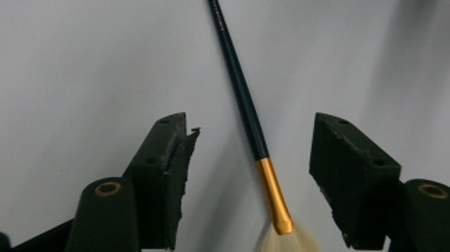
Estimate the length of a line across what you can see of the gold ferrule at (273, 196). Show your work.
True size ≈ 3.5 cm
Edges: (260, 159), (286, 232)
Apparent size = √((286 − 260)² + (232 − 159)²) = 77 px
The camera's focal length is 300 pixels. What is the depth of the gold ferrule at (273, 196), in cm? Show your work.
Distance from the camera = focal length × true size ÷ apparent size = 300 × 3.5 ÷ 77 = 13.6 cm
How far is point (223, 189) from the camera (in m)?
0.143
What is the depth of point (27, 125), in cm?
14.2
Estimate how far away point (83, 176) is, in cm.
13.8
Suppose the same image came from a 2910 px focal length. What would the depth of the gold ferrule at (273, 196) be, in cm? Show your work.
Distance from the camera = focal length × true size ÷ apparent size = 2910 × 3.5 ÷ 77 = 132.3 cm
